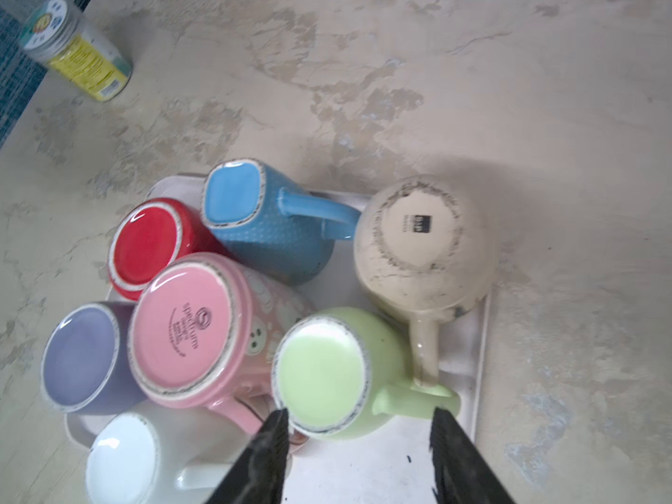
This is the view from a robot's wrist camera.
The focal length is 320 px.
1. Which direction, right or left, do you sweep the white mug near (162, 456) to get it closer to the gripper, as the camera sees it?
right
2. If I tell the robot to shift its gripper leftward in the camera frame, will that help it reach the pink ghost-printed mug near (212, 315)?
yes
3. If a cloth were dragged sideways across the view toward the right, which would be the final one it met, the green mug near (341, 373) or the pink ghost-printed mug near (212, 315)?
the green mug
4. Is pulling the green mug near (341, 373) to the right in the photo a way to move it away from the white mug near (162, 456)?
yes
